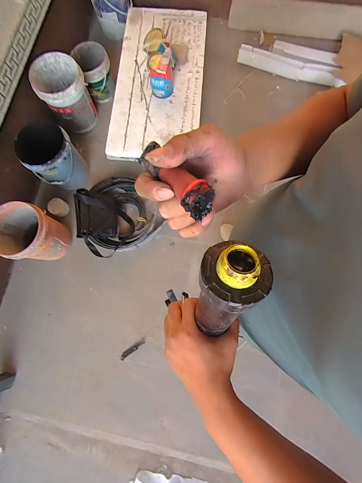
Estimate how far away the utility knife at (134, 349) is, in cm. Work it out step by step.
Opposite edges: (120, 358), (145, 339)
True size across the line of sight: about 19.3 cm
Size in the image = sqrt((145 - 120)^2 + (358 - 339)^2) = 31 px
Focal length: about 220 px
Distance from the camera = focal length * true size / size in the image = 220 * 19.3 / 31 = 137.0 cm
